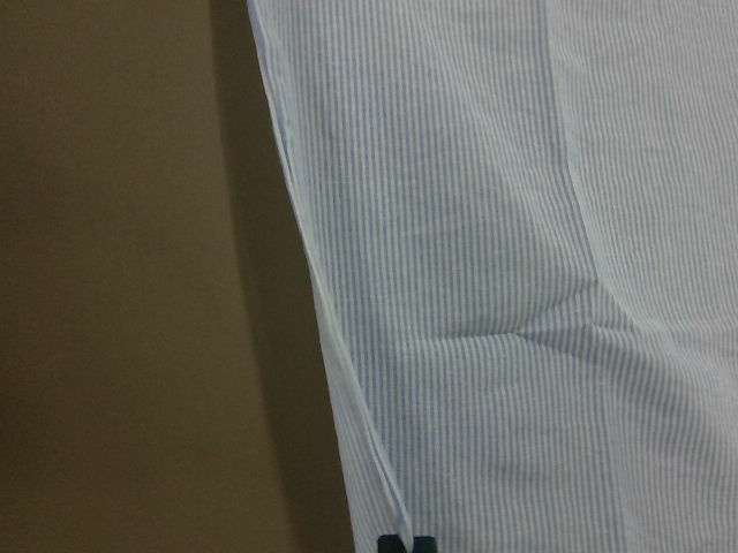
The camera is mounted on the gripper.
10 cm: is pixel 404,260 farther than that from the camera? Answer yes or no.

yes

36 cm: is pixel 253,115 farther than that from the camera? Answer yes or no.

no

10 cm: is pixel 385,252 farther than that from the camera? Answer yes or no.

yes

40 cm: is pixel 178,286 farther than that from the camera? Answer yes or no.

no

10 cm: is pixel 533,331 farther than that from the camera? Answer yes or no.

yes

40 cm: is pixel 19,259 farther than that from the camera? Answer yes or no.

no

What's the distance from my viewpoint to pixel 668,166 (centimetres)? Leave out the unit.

22.8

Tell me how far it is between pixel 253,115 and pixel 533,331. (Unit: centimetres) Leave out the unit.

12.9

